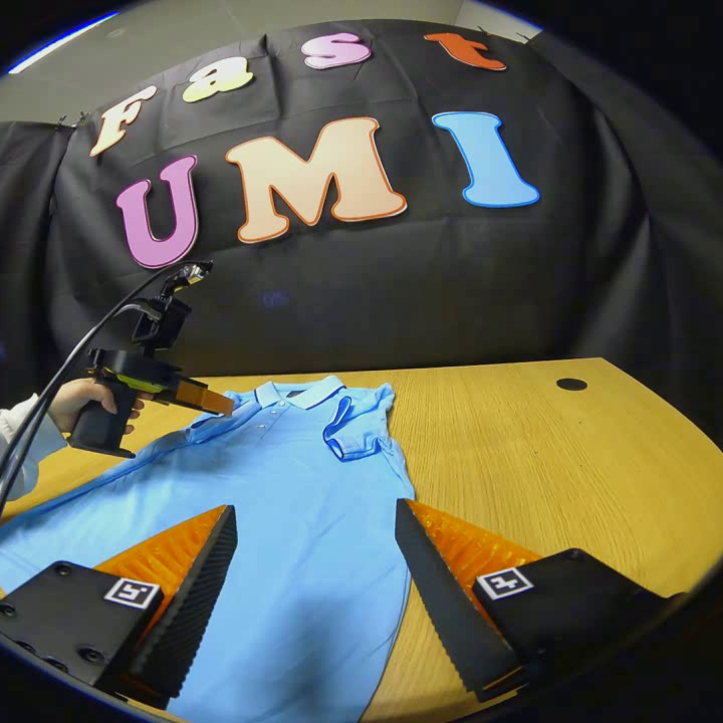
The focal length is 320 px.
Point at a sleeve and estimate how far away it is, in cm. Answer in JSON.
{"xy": [355, 433], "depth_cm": 37.3}
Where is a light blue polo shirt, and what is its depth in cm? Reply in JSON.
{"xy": [293, 460], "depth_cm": 35.7}
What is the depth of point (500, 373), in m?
0.518
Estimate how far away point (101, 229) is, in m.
0.682
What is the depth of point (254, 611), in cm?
15.8
